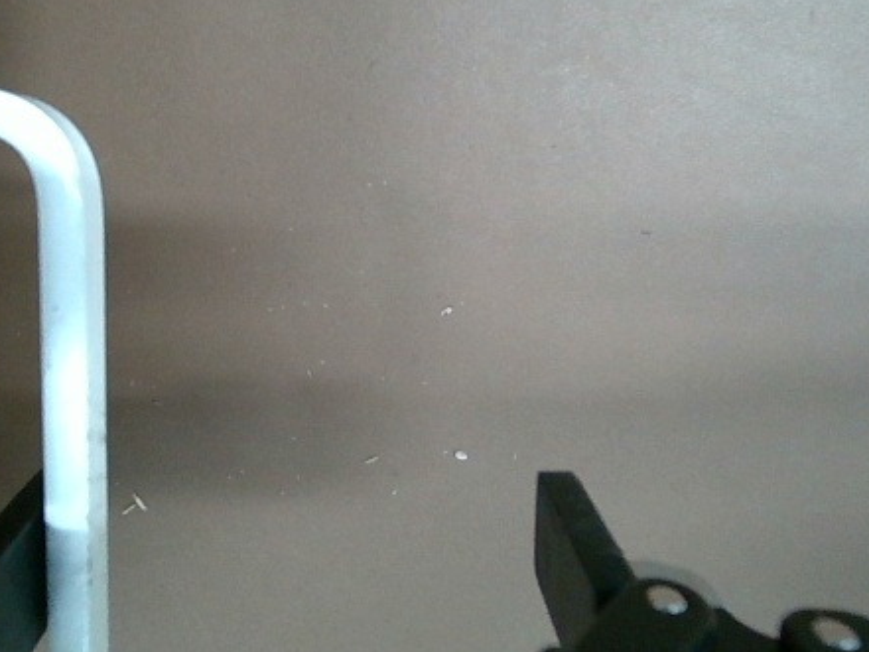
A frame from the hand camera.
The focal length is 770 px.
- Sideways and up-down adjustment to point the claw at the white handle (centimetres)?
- Left: 4 cm, up: 8 cm.
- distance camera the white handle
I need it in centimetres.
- Approx. 12 cm.
